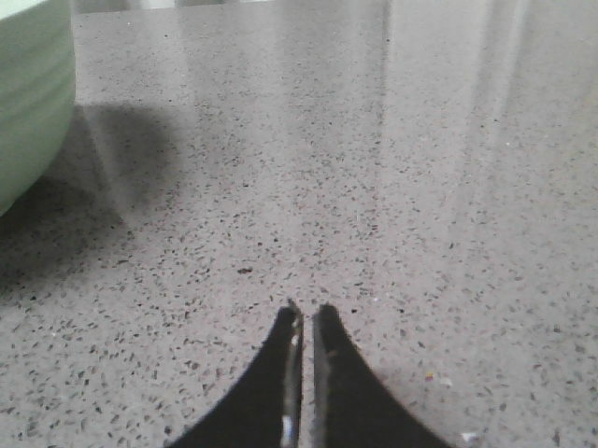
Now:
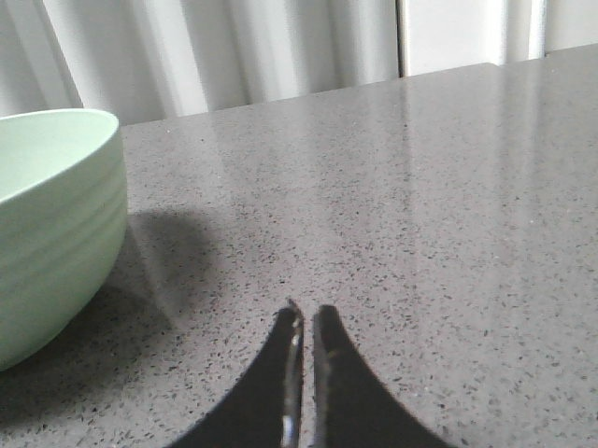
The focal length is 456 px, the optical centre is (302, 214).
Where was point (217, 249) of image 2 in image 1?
[176, 148]
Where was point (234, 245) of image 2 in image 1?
[196, 146]
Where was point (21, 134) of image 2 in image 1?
out of view
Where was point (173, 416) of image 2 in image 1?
[120, 308]
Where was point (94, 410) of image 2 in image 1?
[33, 298]
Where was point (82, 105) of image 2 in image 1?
out of view
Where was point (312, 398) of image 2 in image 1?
moved
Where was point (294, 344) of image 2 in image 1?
on the gripper
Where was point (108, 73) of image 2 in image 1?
out of view
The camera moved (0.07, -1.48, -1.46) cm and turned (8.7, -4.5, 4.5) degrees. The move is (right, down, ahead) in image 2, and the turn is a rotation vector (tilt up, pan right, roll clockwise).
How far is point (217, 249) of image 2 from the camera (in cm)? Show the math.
Same point in image 1: (176, 148)
Lens distortion: small
Corrected for the turn = (176, 148) rotated by (-8.7, 4.5, -4.5) degrees = (213, 227)
Disparity in y = 227 − 249 = -22 px
Pixels from centre = 227 − 214 = 13 px
Depth = (focal length × move down − pixels from centre × move ahead) / disparity = (456 × (-1.48) − 13 × (-1.46)) / (-22) = (-674.88 − (-18.98)) / (-22) = -655.9 / (-22) = 29.8 cm
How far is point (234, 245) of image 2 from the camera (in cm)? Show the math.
Same point in image 1: (196, 146)
Lens distortion: small
Corrected for the turn = (196, 146) rotated by (-8.7, 4.5, -4.5) degrees = (232, 223)
Disparity in y = 223 − 245 = -22 px
Pixels from centre = 223 − 214 = 9 px
Depth = (focal length × move down − pixels from centre × move ahead) / disparity = (456 × (-1.48) − 9 × (-1.46)) / (-22) = (-674.88 − (-13.14)) / (-22) = -661.74 / (-22) = 30.1 cm
